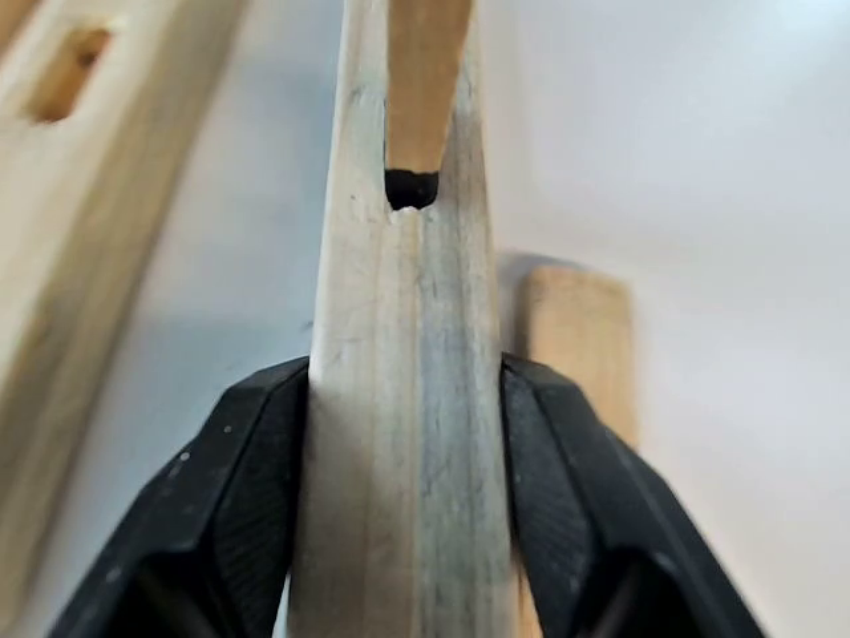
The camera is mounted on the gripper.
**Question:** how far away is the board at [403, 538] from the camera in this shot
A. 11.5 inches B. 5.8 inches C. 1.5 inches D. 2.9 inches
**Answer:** D

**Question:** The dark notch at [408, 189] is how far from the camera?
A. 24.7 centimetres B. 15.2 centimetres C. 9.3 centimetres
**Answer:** C

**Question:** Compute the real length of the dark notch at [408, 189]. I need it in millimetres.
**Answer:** 12 millimetres

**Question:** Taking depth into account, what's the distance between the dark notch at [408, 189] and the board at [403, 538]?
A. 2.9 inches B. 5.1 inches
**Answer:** A

